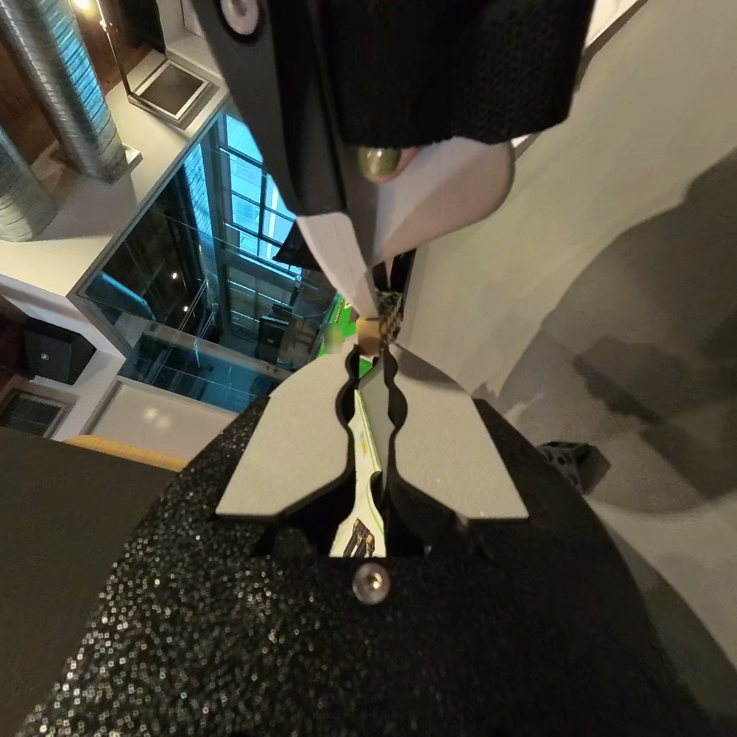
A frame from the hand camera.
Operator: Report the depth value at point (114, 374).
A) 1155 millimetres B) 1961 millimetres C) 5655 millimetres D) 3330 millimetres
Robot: D)
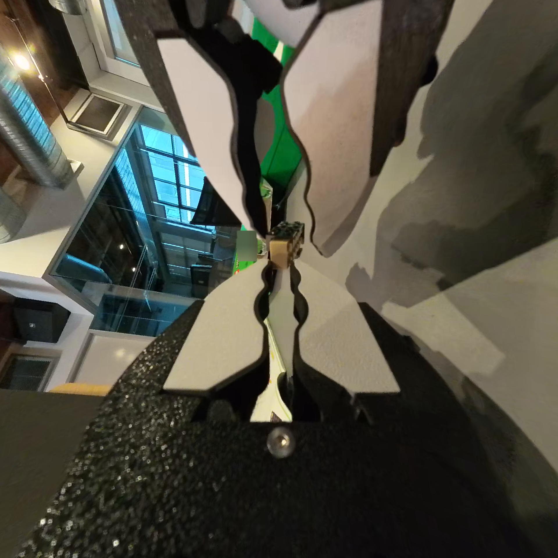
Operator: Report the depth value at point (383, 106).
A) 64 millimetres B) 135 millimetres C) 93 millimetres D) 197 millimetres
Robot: A)
